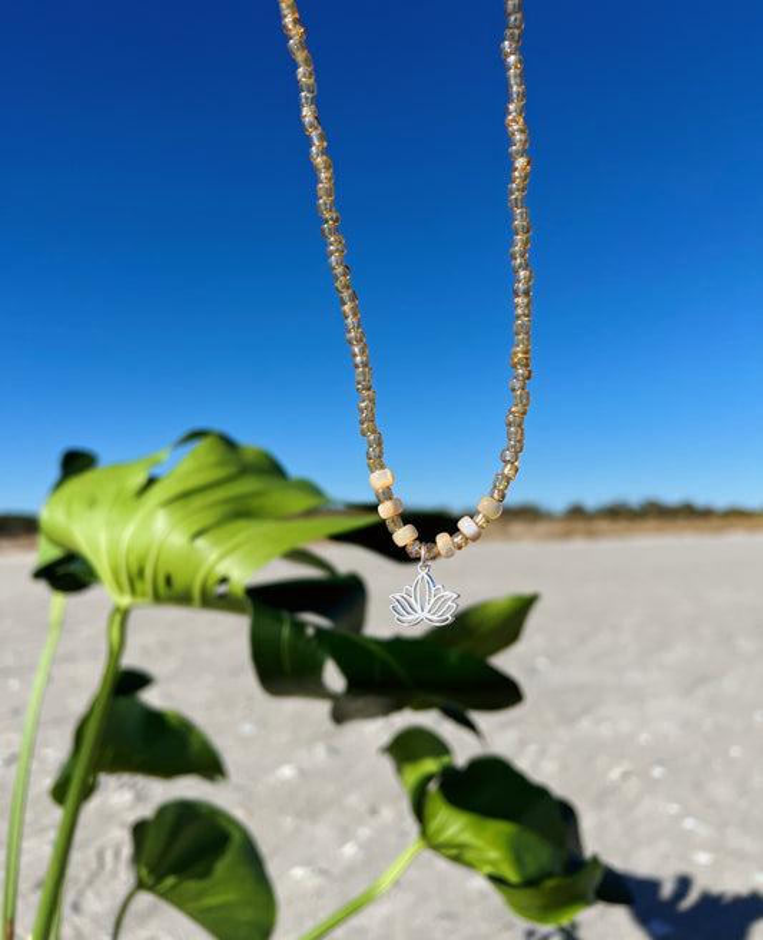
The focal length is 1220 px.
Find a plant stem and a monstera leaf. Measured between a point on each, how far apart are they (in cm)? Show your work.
Plant stem: pixel (80, 774), depth ≈ 56.8 cm
Monstera leaf: pixel (179, 523), depth ≈ 57.2 cm
Offset in the image plane ≈ 12.5 cm
Depth offset = 57.2 - 56.8 = 0.4 cm
Straight-line distance = √(offset in the image plane² + depth offset²) = √(12.5² + 0.4²) = 12.5 cm
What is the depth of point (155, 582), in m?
0.57
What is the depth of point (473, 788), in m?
0.66
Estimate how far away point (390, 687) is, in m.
0.55
